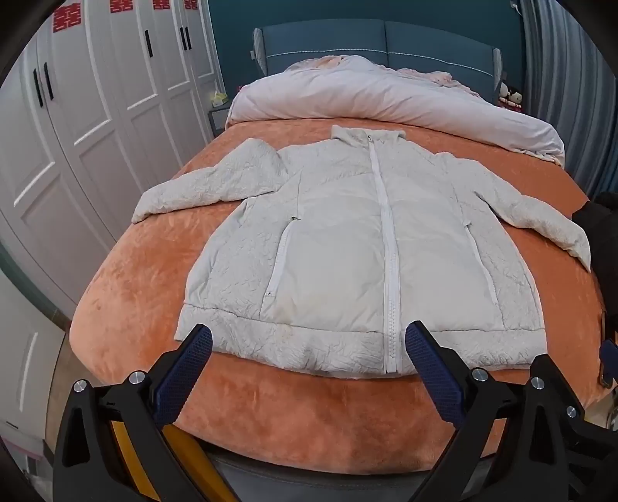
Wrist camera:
**Question:** Tell me whether the point at x=269, y=353 is closer to the camera than the point at x=393, y=239. Reply YES or NO.
**Answer:** YES.

**Question:** Between the point at x=455, y=289 and the point at x=224, y=290, what's the distance?
**Answer:** 0.296 m.

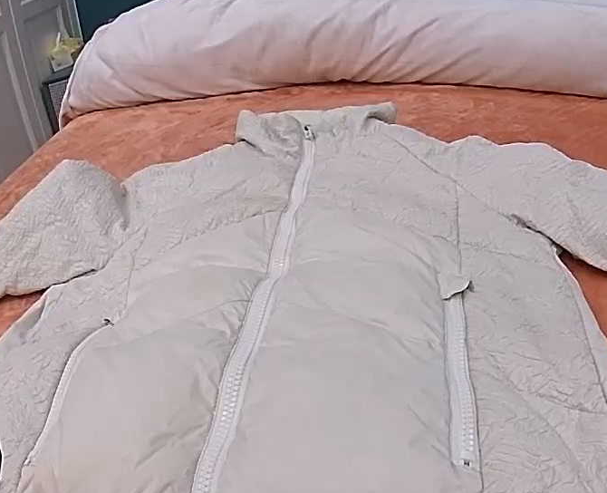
**Question:** Tell me whether the point at x=202, y=320 is closer to the camera than the point at x=557, y=26. Reply YES or NO.
**Answer:** YES.

**Question:** Between the point at x=332, y=248 and the point at x=395, y=427, what's the distance?
**Answer:** 0.225 m.

